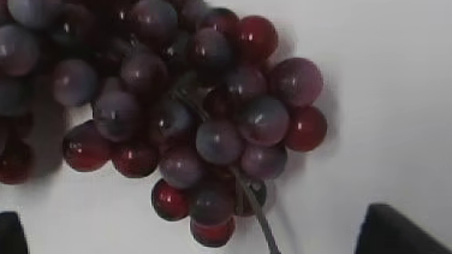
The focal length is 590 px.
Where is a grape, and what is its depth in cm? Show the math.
Location: (295, 78)
Edges: (278, 64), (314, 100)
Span in pixels = √((314 − 278)² + (100 − 64)²) = 51 px
True span ≈ 1.9 cm
Depth = focal length × true span / span in pixels = 590 × 1.9 / 51 = 22.0 cm
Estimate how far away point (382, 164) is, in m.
0.246
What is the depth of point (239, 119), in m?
0.207
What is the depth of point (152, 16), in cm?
21.1
